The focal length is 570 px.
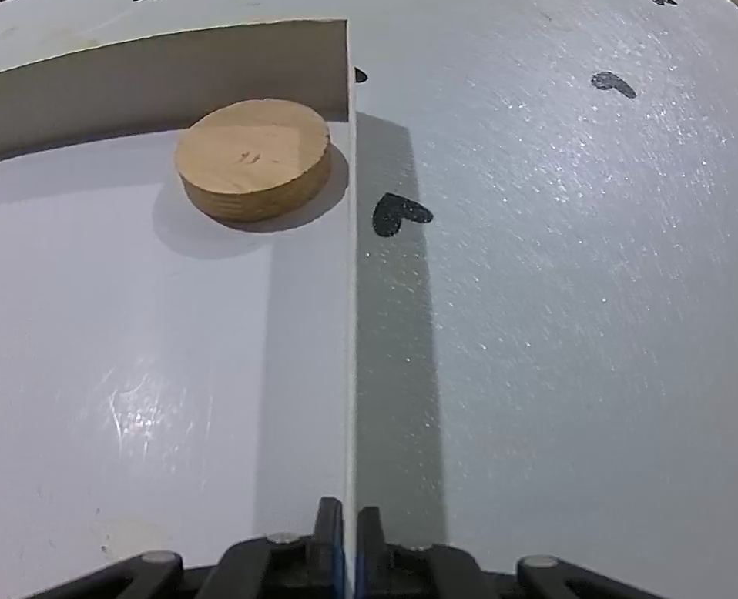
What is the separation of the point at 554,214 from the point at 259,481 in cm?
16.2

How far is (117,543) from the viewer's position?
0.512 feet

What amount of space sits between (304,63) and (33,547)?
0.765 feet

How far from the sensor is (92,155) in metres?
0.267

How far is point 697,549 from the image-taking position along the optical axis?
6.02 inches

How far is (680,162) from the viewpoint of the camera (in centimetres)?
26.4

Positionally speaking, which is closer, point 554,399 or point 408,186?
point 554,399

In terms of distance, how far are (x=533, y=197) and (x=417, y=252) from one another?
62mm

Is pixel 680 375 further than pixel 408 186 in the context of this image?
No

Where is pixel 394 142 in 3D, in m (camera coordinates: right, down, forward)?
(0.012, -0.075, 0.265)

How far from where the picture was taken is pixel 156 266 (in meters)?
0.220

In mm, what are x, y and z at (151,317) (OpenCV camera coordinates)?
(-82, 5, 206)

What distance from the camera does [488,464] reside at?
0.173 metres

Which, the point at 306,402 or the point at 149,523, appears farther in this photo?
the point at 306,402

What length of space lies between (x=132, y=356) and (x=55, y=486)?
55 millimetres

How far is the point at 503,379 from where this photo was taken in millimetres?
191

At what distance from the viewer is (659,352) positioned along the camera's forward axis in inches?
7.76
